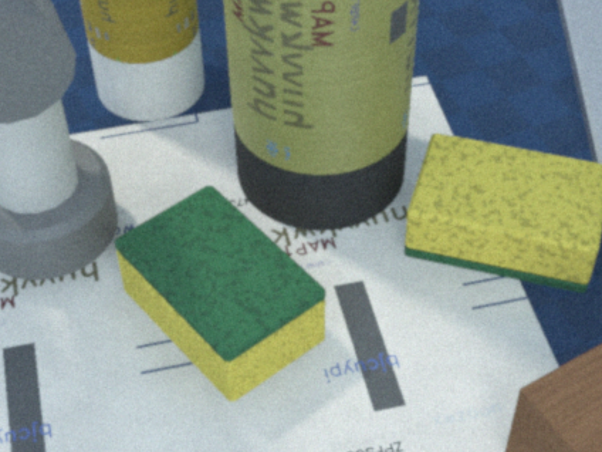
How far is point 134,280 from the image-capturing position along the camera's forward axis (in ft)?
1.743

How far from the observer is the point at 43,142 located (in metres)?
0.515

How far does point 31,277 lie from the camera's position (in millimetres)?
554

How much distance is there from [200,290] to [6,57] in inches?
5.03

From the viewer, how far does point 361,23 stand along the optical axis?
1.598 feet

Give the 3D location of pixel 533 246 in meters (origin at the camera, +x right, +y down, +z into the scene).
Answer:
(0.108, 0.010, 0.535)

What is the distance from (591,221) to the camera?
1.763ft

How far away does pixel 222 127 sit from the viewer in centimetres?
63.0

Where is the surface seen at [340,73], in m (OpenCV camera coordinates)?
(0.017, -0.066, 0.504)

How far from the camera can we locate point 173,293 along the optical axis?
19.90 inches

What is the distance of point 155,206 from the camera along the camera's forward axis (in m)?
0.592
